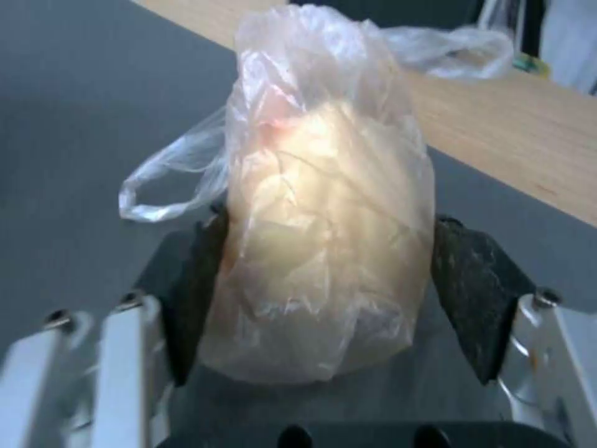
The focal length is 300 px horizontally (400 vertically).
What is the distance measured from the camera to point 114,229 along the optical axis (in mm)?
130

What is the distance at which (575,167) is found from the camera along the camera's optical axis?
23.0cm

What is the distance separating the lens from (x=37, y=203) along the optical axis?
0.131 m

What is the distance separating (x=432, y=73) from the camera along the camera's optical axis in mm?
307

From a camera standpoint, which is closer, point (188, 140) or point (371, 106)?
point (371, 106)

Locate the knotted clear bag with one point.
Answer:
(324, 236)

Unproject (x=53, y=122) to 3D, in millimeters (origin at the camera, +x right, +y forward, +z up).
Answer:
(-133, 163, 41)

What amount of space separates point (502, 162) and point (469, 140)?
2.6cm

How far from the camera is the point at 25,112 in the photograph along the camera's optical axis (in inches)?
6.45

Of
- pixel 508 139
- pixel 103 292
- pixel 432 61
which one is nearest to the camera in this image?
pixel 103 292

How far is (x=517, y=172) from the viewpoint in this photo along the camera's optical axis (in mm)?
212

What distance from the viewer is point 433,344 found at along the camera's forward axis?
5.07 inches

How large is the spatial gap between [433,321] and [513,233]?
0.074m

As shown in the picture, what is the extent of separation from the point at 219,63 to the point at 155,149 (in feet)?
0.319

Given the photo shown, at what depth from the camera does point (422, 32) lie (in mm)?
313

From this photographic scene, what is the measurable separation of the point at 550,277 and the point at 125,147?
226 mm

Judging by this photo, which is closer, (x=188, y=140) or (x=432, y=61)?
(x=188, y=140)

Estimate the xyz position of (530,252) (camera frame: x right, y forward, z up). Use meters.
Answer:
(0.125, 0.162, -0.012)
